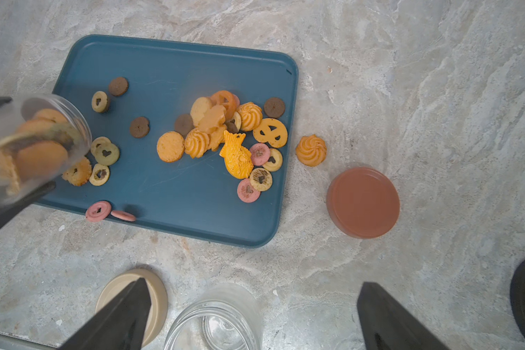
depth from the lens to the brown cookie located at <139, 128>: 36cm.
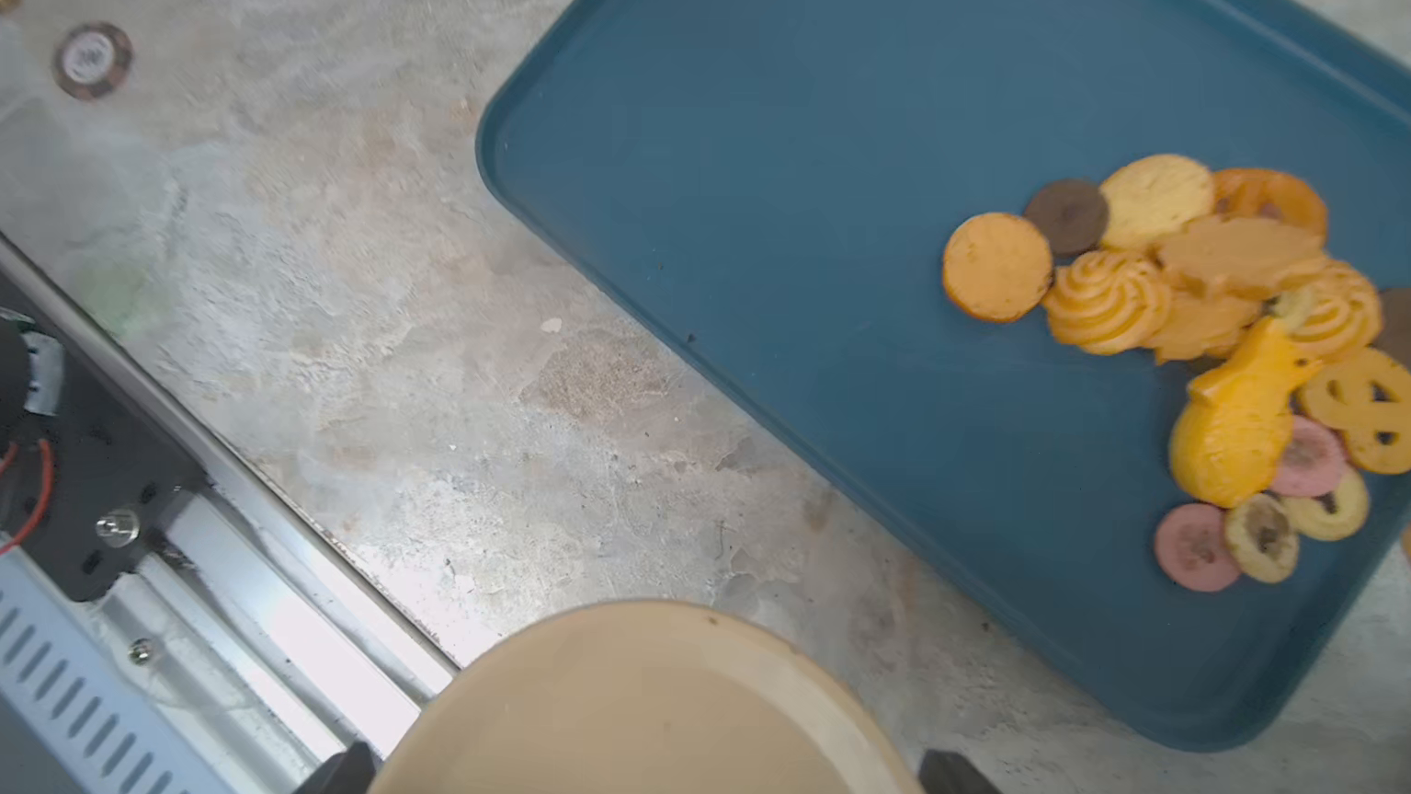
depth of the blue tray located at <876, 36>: 28cm.
